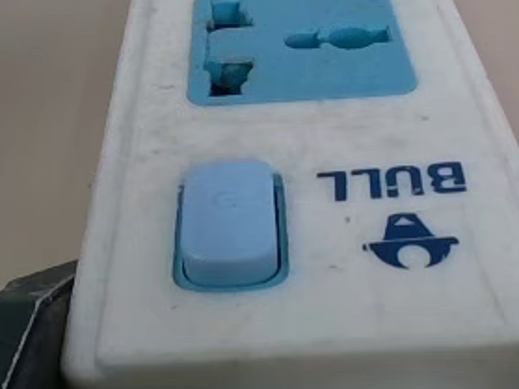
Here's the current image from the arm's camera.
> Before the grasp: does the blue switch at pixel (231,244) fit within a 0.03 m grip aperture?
Yes.
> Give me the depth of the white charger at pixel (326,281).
Approximately 0.077 m.
